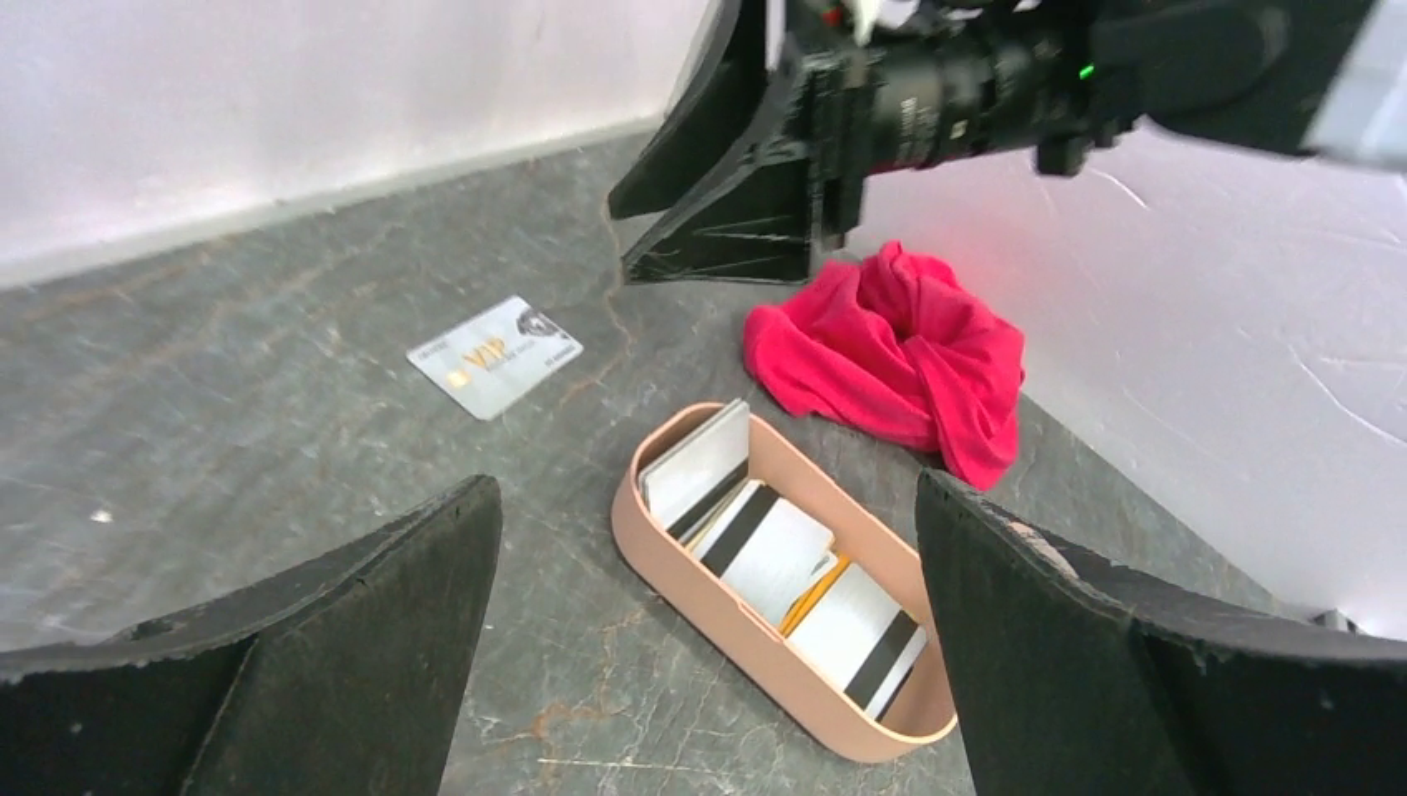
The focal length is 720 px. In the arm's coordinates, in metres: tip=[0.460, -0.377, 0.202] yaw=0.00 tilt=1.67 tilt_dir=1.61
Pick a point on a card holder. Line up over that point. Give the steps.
Card holder: at (861, 738)
Going straight down, the gripper lands at: (528, 777)
Gap right in the image ≈ 0.134 m
Gap up in the image ≈ 0.022 m
Image right, in the arm's axes = (cos(yaw), sin(yaw)) = (cos(0.00), sin(0.00)) = (1.000, 0.000)
Image up, in the arm's axes = (-sin(yaw), cos(yaw)) = (0.000, 1.000)
Move = gap right × image right + gap up × image up = 0.134 × (1.000, 0.000) + 0.022 × (0.000, 1.000) = (0.134, 0.022) m
Goal = tip + move = (0.460, -0.377) + (0.134, 0.022) = (0.594, -0.355) m
Distance to move = √(0.134² + 0.022²) = 0.136 m
Lined up before the move (within 0.02 m)? 0.136 ≥ 0.02, so no
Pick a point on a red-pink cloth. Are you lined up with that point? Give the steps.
Red-pink cloth: at (886, 355)
Going straight down, the gripper lands at: (528, 777)
Gap right in the image ≈ 0.174 m
Gap up in the image ≈ 0.253 m
Image right, in the arm's axes = (cos(yaw), sin(yaw)) = (cos(0.00), sin(0.00)) = (1.000, 0.000)
Image up, in the arm's axes = (-sin(yaw), cos(yaw)) = (0.000, 1.000)
Move = gap right × image right + gap up × image up = 0.174 × (1.000, 0.000) + 0.253 × (0.000, 1.000) = (0.174, 0.253) m
Goal = tip + move = (0.460, -0.377) + (0.174, 0.253) = (0.634, -0.124) m
Distance to move = √(0.174² + 0.253²) = 0.307 m
Lined up (within 0.02 m)? 0.307 ≥ 0.02, so no
